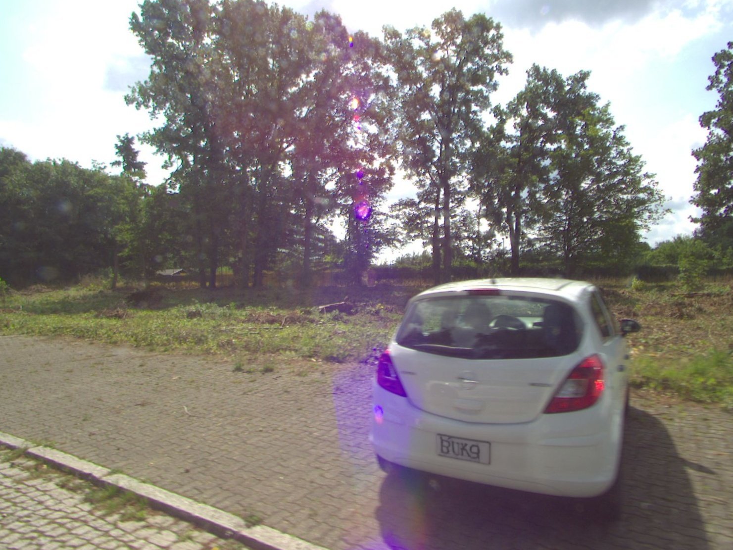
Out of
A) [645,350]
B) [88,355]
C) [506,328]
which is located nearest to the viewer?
[506,328]

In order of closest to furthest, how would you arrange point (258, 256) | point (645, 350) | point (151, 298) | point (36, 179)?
point (645, 350) < point (151, 298) < point (258, 256) < point (36, 179)

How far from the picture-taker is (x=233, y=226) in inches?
1926

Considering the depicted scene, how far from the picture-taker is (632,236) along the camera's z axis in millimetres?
42585

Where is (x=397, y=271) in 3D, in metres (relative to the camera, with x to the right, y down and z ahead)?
(3.43, -0.38, 53.24)

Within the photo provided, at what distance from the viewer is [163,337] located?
1142 cm

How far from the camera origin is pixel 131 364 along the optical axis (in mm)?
8731

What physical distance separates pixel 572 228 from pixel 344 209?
24.2m

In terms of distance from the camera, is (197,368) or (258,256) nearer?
(197,368)

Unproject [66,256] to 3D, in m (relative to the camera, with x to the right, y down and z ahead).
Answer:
(-37.45, -2.22, 60.53)

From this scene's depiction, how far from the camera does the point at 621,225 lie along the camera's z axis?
4994cm

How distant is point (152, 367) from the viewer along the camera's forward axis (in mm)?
8446

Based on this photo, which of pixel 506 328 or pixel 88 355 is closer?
pixel 506 328

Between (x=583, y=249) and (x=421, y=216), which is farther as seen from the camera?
(x=421, y=216)

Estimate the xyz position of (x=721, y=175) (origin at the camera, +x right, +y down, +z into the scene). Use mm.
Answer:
(30937, -8315, 42543)

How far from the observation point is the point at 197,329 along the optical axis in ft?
41.3

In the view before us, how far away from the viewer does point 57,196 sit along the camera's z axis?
2276 inches

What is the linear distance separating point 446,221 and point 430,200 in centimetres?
330

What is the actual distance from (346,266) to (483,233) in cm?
1321

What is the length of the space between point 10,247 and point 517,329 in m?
72.9

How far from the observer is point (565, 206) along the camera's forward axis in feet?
138

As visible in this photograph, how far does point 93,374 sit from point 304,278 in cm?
3870

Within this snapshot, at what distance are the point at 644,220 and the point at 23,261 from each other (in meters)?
70.8
